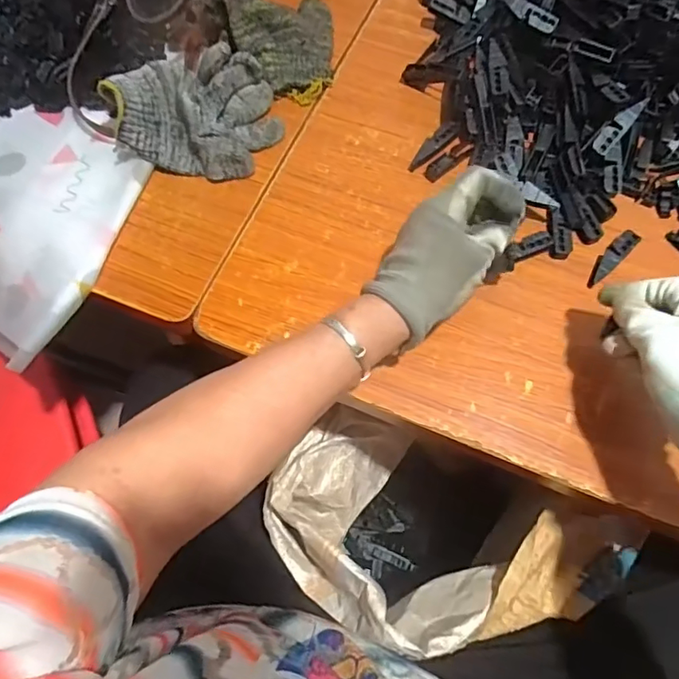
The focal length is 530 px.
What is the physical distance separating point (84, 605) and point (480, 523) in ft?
1.994

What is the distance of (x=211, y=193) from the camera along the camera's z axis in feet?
1.628

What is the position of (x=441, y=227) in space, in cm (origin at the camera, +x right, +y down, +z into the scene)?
(7.1, -7.9, 36.9)

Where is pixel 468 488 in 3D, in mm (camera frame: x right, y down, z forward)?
(180, 208, 734)

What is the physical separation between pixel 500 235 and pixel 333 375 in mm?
172

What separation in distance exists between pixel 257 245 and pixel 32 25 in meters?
0.352

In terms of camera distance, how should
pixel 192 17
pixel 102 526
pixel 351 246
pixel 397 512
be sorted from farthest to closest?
pixel 397 512 → pixel 192 17 → pixel 351 246 → pixel 102 526

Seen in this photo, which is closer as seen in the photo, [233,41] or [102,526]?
[102,526]

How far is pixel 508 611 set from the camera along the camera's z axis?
46.4 centimetres

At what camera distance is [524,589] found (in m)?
0.463

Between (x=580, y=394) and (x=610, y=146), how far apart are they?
0.228 m

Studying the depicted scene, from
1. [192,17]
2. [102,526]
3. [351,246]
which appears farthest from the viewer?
[192,17]

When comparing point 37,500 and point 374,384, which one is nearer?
point 37,500

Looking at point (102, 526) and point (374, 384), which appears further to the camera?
point (374, 384)

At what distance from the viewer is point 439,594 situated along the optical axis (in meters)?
0.501

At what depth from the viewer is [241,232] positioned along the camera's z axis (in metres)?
0.474

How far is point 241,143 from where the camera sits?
0.484 meters

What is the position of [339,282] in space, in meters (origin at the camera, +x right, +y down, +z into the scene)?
(0.000, -0.050, 0.460)

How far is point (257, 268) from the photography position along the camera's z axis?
461 mm

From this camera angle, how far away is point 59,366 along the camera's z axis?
69.9 centimetres

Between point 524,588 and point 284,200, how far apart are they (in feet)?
1.344

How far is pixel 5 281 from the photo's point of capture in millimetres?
465

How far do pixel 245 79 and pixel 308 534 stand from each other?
43.1 centimetres
